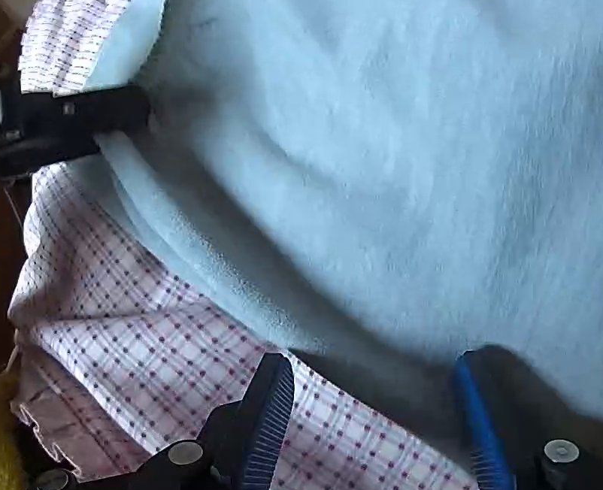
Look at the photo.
Is the point at 476,154 located more distant from the camera compared to the point at 141,372? Return JSON.
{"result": false}
Determine whether the point at 316,164 is positioned at a distance of less than 4 in from the camera. Return JSON.
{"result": false}
depth from camera for the point at 317,343
[inches] Return JSON.
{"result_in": 5.3}
Estimate how far from the lens the point at 322,273 is. [inches] Return JSON.
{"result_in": 5.6}
What's the camera's distance to the point at 288,222? [inches] Return JSON.
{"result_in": 5.9}
